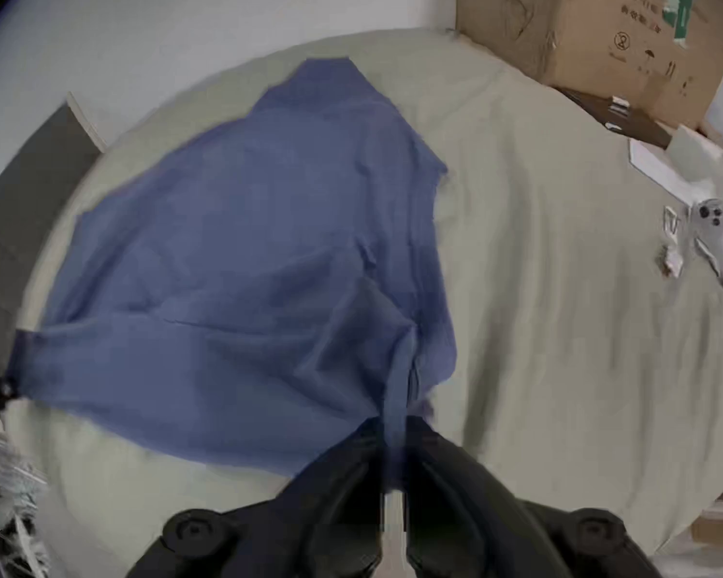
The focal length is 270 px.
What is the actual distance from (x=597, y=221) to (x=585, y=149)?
128 mm

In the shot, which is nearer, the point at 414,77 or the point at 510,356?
the point at 510,356

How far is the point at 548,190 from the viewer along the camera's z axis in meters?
0.19

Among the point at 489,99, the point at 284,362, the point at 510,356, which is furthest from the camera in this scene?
the point at 489,99

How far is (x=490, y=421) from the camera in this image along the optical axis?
11.9cm

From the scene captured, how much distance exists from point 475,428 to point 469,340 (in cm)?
4.9

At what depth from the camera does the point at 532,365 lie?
0.13m

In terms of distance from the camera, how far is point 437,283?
6.48 inches

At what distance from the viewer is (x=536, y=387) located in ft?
0.40

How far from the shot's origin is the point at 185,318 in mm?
175

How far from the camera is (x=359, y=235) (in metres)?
0.19

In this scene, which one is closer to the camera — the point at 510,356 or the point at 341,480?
the point at 341,480

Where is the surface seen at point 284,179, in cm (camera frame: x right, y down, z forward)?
(-6.8, -9.6, 22.5)

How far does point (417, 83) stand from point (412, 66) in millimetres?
100

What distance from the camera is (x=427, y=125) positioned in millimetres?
253

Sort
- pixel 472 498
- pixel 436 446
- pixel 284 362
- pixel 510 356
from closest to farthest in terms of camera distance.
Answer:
pixel 472 498
pixel 436 446
pixel 510 356
pixel 284 362

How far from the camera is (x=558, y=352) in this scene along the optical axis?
128 millimetres

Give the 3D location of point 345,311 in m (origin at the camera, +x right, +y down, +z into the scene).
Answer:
(-0.010, 0.014, 0.169)

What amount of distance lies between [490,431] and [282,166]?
26.0 cm

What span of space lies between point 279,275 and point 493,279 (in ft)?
0.46

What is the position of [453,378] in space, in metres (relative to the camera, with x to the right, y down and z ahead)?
(0.049, 0.048, 0.136)

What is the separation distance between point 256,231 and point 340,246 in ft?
0.23

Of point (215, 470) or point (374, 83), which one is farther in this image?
point (374, 83)
